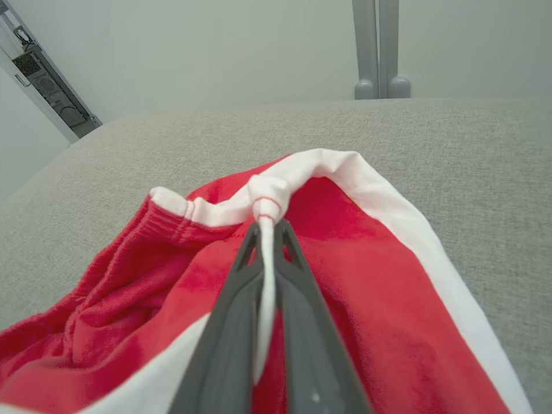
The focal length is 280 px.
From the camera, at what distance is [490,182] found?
0.180m

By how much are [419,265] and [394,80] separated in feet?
1.755

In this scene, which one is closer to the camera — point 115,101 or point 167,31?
point 167,31

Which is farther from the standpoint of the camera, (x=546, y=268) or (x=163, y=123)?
(x=163, y=123)

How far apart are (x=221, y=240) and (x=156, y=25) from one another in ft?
2.451

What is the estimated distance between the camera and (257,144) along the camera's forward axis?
0.281 m

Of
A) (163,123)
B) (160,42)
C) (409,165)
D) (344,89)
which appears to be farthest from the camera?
(160,42)

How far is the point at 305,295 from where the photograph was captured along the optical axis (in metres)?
0.072

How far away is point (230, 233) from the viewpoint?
0.415 feet

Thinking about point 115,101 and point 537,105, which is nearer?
point 537,105

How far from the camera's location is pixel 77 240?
0.252 m

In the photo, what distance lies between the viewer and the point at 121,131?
16.93 inches

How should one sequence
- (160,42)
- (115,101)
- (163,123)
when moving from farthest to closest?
1. (115,101)
2. (160,42)
3. (163,123)

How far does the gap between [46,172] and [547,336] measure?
0.560 m

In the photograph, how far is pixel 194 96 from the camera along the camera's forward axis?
0.781 meters

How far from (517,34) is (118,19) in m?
0.832

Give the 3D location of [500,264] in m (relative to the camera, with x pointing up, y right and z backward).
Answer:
(-0.028, 0.110, -0.144)

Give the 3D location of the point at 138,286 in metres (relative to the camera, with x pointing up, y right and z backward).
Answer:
(-0.037, -0.065, -0.130)

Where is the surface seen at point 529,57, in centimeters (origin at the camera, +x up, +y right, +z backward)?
(23.7, 40.0, -45.4)

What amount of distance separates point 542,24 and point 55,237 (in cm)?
69.9

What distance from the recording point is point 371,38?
0.527 meters

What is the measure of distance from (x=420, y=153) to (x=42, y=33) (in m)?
1.130

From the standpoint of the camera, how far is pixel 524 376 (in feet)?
0.368
